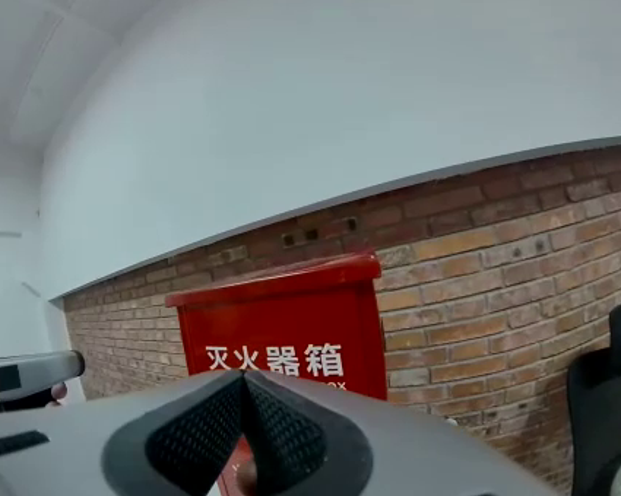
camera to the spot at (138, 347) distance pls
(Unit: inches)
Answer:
The depth is 35 inches.
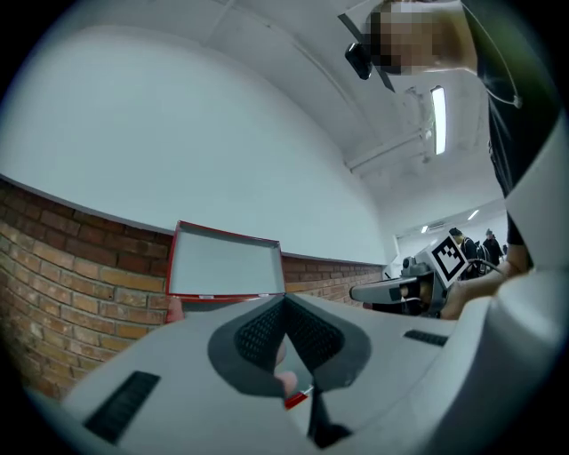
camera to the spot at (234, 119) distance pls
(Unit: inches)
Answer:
The depth is 23 inches.
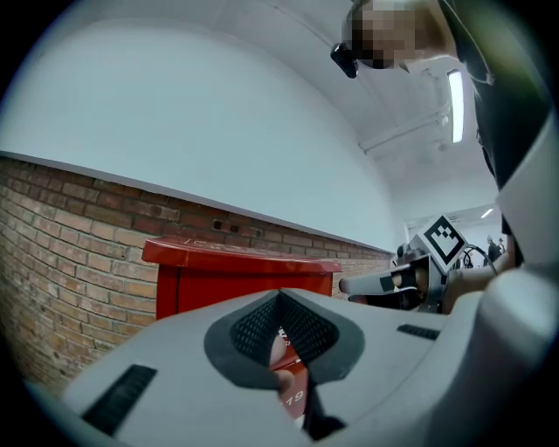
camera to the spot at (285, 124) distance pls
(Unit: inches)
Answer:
The depth is 26 inches.
